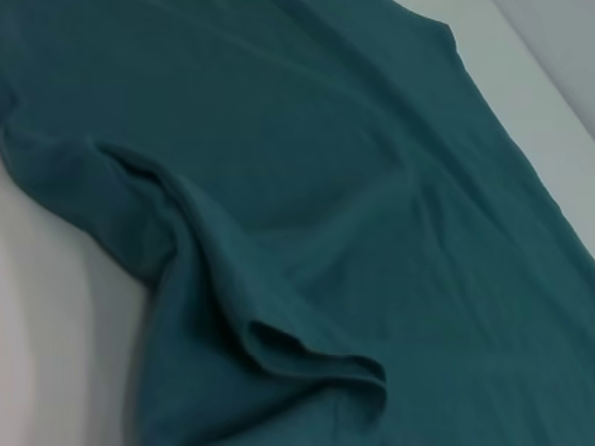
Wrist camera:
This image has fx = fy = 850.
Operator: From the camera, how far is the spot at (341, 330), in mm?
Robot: Approximately 350 millimeters
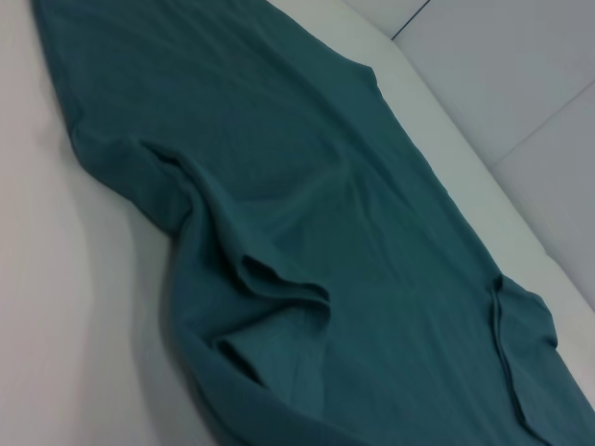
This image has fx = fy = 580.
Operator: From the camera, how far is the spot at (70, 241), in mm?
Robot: Approximately 247 millimeters
